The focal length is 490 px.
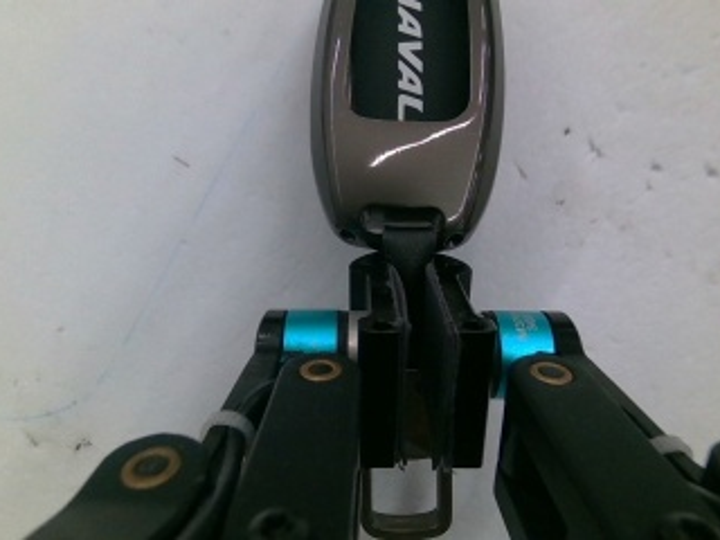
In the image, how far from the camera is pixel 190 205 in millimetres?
139

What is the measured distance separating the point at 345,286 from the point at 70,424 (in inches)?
3.35

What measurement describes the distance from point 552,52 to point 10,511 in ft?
0.643

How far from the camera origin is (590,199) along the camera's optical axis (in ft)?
0.425

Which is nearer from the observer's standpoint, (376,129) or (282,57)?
(376,129)

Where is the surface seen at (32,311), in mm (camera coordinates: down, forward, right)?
(12, 139, -94)

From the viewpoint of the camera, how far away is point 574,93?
13.3 cm

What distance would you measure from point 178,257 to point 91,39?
7.5 cm

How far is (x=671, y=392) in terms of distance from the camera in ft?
0.402

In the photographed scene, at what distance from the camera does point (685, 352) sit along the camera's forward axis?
123 millimetres

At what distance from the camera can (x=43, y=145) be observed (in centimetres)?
14.5

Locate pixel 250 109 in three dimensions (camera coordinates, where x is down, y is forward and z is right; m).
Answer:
(-0.046, 0.141, -0.032)

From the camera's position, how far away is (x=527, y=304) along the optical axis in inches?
5.03

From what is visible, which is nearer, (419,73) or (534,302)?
(419,73)

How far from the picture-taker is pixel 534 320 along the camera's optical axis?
80 millimetres

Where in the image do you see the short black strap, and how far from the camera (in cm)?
(410, 241), 9.1 cm

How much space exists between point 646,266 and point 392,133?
0.079 m
